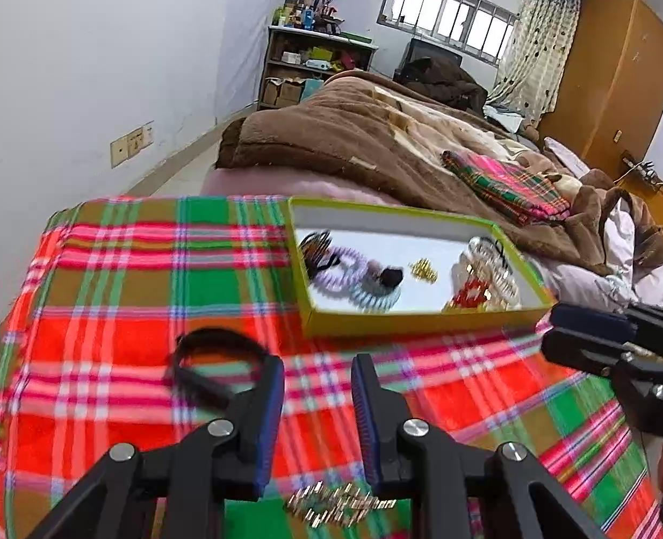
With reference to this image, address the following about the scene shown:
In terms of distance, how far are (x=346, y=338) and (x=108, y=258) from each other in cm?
21.8

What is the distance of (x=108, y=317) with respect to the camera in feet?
0.670

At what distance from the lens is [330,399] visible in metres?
0.210

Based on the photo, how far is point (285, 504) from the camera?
15.1 centimetres

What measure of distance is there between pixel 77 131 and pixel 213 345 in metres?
0.878

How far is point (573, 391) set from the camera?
10.33 inches

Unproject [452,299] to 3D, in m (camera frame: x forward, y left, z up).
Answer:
(0.306, -0.118, -0.028)

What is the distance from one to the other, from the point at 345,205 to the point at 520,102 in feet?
8.828

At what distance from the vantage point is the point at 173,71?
3.314 feet

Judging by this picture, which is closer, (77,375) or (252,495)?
(252,495)

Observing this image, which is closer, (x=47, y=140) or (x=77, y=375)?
(x=77, y=375)

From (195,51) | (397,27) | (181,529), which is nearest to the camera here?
(181,529)

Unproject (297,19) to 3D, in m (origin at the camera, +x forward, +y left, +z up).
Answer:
(1.796, 0.206, 1.729)

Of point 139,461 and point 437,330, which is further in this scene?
point 437,330

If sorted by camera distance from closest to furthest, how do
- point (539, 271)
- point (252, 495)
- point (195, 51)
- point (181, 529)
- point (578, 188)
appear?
point (181, 529), point (252, 495), point (539, 271), point (578, 188), point (195, 51)

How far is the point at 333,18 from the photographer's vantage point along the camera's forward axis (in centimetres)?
180.4

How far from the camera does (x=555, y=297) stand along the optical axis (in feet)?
1.848

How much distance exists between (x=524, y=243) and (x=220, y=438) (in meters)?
0.626

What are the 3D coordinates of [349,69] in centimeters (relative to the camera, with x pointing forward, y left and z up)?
(196.9, -13.8, 137.5)

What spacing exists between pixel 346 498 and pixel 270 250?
223 millimetres

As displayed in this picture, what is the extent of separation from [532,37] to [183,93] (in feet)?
8.103

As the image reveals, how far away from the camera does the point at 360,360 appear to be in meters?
0.114

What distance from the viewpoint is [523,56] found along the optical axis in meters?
1.841
